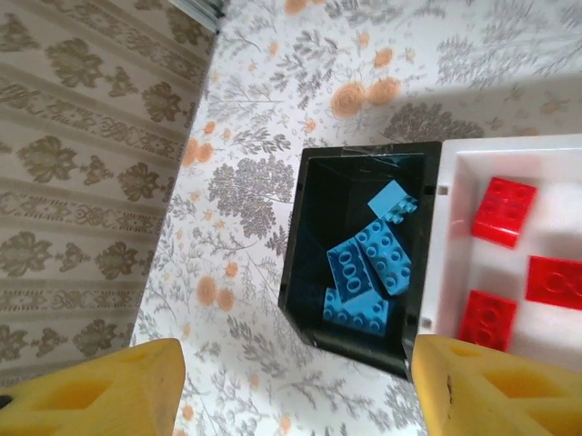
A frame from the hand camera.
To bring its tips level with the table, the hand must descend 24 cm.
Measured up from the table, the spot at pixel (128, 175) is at 4 cm.
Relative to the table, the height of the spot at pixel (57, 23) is 19 cm.
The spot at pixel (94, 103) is 12 cm above the table.
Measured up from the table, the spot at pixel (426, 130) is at 0 cm.
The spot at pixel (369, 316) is 2 cm above the table.
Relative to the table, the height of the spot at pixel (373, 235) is 2 cm.
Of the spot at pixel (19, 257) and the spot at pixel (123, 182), the spot at pixel (123, 182) is lower.
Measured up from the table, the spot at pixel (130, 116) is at 6 cm.
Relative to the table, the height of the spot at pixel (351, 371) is 0 cm.
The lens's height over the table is 32 cm.
